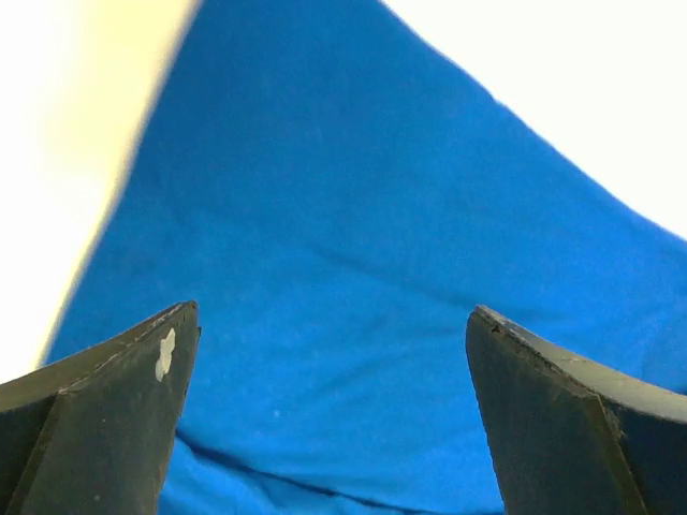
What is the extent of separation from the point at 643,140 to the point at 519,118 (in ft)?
0.33

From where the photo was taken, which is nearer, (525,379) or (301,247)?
(525,379)

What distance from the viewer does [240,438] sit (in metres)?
0.26

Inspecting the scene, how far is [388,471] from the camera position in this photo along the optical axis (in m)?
0.32

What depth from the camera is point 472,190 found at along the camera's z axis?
0.26 meters

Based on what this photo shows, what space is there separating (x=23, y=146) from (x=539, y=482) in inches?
8.01

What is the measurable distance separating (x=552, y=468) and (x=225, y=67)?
0.592 feet

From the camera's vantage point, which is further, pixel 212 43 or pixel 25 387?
pixel 212 43

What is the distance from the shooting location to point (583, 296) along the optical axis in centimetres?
32.1

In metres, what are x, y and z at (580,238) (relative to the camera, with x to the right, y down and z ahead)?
(0.151, -0.012, 0.301)

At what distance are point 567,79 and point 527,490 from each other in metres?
0.23

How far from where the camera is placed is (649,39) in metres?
0.27

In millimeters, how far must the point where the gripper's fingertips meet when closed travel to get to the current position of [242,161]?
94

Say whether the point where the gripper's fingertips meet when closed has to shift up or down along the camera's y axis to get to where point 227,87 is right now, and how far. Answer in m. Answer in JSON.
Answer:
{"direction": "up", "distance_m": 0.091}

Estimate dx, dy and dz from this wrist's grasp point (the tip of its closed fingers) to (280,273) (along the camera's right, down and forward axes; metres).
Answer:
(-0.027, -0.011, 0.083)

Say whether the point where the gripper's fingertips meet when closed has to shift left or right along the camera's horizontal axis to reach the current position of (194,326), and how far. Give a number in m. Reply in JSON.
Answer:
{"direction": "left", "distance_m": 0.043}

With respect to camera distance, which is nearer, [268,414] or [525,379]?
[525,379]

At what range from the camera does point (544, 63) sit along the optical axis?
0.812 ft

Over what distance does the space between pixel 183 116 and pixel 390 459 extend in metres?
0.25

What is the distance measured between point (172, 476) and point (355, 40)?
0.25 meters

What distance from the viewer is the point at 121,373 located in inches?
3.75

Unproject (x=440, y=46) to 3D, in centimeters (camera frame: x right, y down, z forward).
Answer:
(4.6, -10.1, 22.3)

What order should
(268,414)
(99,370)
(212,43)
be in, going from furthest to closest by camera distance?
1. (268,414)
2. (212,43)
3. (99,370)

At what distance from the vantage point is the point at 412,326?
10.87 inches

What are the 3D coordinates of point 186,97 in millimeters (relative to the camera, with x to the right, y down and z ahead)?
(-65, -67, 189)

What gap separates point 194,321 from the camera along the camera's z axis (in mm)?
149

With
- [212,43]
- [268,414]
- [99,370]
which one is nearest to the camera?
[99,370]
